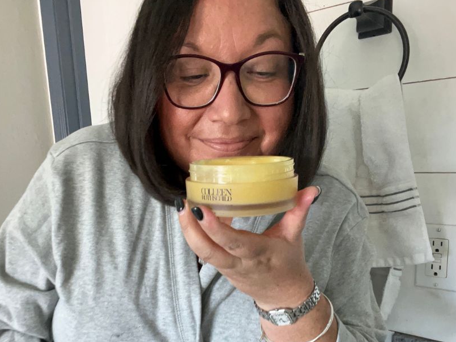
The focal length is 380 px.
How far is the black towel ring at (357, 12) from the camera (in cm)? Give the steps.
Endpoints: (322, 33), (408, 63)
True span ≈ 18.2 cm
Span in the image = √((408 − 322)² + (63 − 33)²) = 91 px
Depth = focal length × true span / span in the image = 380 × 18.2 / 91 = 76.0 cm
